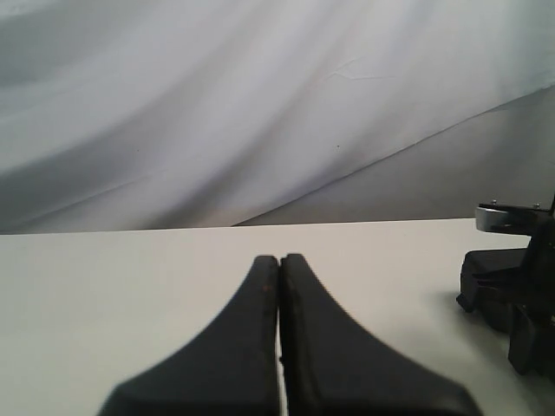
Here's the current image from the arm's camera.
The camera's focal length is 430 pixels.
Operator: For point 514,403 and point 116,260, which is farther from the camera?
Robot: point 116,260
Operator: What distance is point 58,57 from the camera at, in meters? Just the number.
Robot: 0.846
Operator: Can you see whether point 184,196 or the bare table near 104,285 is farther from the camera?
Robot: point 184,196
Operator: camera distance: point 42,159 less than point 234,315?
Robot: No.
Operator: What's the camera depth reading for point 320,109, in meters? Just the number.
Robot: 0.915
